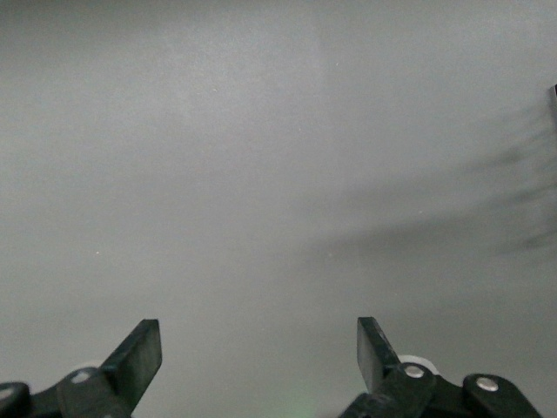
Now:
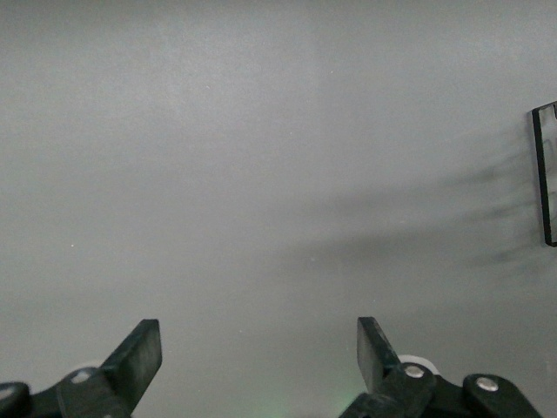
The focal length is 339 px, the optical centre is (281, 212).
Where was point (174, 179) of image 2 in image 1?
[188, 183]
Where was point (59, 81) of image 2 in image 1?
[74, 96]
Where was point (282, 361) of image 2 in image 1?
[306, 358]
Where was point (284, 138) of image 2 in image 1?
[293, 134]
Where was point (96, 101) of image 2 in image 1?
[109, 112]
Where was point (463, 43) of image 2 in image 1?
[474, 22]
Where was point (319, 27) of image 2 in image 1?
[322, 19]
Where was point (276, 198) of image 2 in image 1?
[289, 195]
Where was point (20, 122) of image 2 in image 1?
[42, 138]
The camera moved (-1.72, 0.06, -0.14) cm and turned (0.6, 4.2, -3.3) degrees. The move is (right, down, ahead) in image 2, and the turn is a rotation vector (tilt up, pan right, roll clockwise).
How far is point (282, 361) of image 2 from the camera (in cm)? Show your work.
Same point in image 1: (306, 358)
Lens distortion: small
Without the rotation = (306, 358) rotated by (-0.6, -4.2, 3.3) degrees = (273, 362)
Disparity in x = 273 − 282 = -9 px, too small to triangulate
Depth ≈ 60.6 cm
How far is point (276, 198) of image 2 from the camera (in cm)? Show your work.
Same point in image 1: (289, 195)
Lens distortion: small
Without the rotation = (289, 195) rotated by (-0.6, -4.2, 3.3) degrees = (265, 198)
Disparity in x = 265 − 276 = -11 px
Pixels from centre = 265 − 281 = -16 px
Depth = (focal length × move right − pixels from centre × move ahead) / disparity = (339 × (-1.72) − (-16) × (-0.14)) / (-11) = (-583.08 − 2.24) / (-11) = -585.32 / (-11) = 53.2 cm
